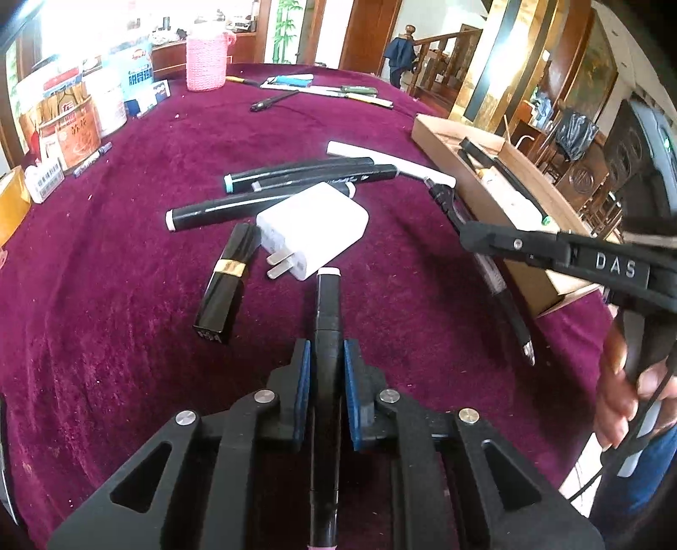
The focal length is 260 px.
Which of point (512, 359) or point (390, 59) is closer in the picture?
point (512, 359)

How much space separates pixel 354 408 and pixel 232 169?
0.22 m

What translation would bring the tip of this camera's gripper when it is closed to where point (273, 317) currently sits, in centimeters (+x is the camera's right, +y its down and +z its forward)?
(-2.8, -1.3, 1.1)

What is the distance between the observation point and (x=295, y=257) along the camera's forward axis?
14.5 cm

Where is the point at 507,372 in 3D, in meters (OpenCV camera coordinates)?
(0.128, 0.066, 0.141)

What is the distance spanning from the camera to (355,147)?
248 mm

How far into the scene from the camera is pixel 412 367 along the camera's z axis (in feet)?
0.45

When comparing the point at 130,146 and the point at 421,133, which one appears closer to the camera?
the point at 130,146

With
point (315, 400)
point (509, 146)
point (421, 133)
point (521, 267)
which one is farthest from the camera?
point (509, 146)

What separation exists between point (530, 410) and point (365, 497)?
0.433 feet

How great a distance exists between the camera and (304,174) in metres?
0.20

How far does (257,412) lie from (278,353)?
6.0cm

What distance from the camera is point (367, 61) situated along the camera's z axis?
3.60 meters

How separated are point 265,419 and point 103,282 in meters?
0.15

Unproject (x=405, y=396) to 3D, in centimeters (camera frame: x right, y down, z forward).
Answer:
(2.7, 4.0, 7.8)

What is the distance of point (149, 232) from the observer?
0.16 meters

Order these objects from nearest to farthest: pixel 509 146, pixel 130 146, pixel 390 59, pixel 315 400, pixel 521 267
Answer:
pixel 315 400, pixel 521 267, pixel 130 146, pixel 509 146, pixel 390 59

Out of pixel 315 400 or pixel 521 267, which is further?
pixel 521 267

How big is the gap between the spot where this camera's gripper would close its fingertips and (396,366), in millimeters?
43

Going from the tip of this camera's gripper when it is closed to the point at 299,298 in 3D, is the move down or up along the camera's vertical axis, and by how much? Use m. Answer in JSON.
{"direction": "up", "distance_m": 0.023}

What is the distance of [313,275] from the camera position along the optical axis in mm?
163

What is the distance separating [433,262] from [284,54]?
4.611ft

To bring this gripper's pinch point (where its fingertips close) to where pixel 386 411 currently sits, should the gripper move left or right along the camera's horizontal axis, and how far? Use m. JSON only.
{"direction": "right", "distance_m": 0.020}

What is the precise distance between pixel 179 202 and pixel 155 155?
0.346 feet

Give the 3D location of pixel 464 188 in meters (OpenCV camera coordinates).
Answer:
(0.153, -0.098, 0.245)

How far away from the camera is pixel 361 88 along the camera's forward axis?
414 millimetres

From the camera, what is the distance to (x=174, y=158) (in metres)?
0.21
